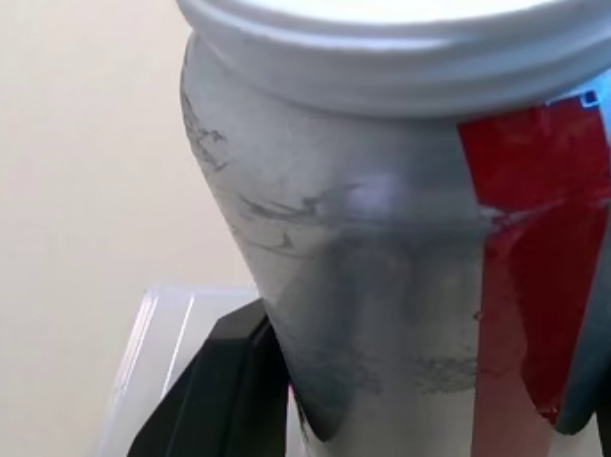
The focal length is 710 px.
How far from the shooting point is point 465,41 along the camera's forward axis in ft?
0.190

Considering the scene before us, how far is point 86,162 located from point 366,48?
339 mm

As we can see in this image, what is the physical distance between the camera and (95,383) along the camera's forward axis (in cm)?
28.3

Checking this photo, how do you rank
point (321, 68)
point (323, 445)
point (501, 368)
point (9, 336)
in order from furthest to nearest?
point (9, 336)
point (323, 445)
point (501, 368)
point (321, 68)

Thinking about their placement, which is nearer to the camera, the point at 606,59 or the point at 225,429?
the point at 606,59

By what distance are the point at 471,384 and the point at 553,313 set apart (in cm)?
1.5

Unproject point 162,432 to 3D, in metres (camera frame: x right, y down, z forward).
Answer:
(-0.019, 0.028, 0.095)

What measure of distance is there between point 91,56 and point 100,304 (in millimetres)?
195

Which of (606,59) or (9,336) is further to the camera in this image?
(9,336)

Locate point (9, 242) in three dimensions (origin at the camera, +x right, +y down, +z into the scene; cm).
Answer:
(-13.6, 0.7, 34.2)

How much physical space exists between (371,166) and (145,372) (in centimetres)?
23.7

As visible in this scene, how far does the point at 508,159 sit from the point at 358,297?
0.077 feet

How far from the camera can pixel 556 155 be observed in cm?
6.5

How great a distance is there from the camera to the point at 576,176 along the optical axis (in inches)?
2.61

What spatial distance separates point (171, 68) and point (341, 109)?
0.384m

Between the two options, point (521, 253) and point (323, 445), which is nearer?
point (521, 253)

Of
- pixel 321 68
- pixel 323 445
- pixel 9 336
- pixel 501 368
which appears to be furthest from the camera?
pixel 9 336

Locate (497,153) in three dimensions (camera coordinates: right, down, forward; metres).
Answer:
(0.018, -0.007, 0.065)

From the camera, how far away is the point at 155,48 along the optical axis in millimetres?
447

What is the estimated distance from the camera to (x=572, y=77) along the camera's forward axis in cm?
6.2

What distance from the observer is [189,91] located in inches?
3.14

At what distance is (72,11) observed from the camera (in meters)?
0.484

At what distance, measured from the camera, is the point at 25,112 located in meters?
0.411
